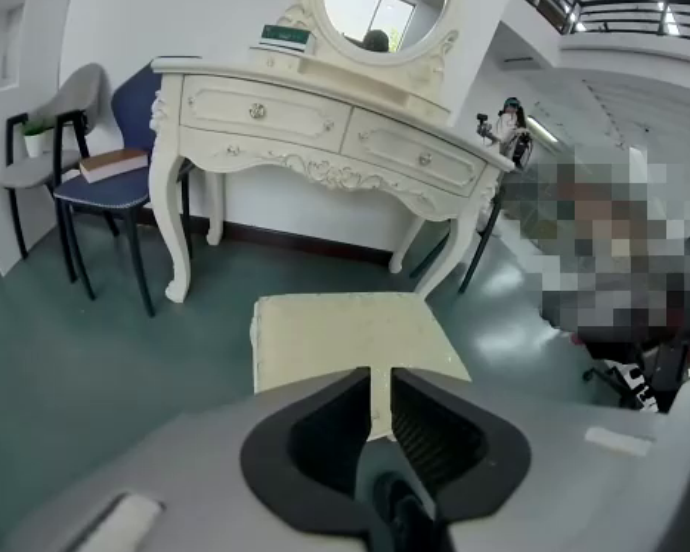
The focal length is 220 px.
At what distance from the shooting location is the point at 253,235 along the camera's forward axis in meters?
1.086

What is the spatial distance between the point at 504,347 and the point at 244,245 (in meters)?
1.491

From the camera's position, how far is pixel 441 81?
24.84 inches

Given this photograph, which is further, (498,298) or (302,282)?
(498,298)

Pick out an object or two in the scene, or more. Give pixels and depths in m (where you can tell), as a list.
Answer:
- stool (352, 335)
- dressing table (331, 129): 0.457 m

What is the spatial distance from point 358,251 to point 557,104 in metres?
4.724

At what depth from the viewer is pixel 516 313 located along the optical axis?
4.196 feet

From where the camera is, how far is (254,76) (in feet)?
1.145

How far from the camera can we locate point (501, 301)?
1.338 meters

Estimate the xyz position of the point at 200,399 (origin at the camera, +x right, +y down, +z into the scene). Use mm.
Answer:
(-430, 359, 564)

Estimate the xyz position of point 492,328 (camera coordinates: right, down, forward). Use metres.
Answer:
(0.853, 0.319, 1.114)

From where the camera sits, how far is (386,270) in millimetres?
1241

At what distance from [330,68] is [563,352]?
207.1 centimetres

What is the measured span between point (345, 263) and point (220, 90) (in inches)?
36.69

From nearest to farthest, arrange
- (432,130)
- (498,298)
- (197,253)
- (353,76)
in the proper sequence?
(432,130) < (353,76) < (197,253) < (498,298)

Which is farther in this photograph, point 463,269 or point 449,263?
point 463,269

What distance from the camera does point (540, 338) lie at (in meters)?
1.133

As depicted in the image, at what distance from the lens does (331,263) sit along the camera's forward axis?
3.825 ft
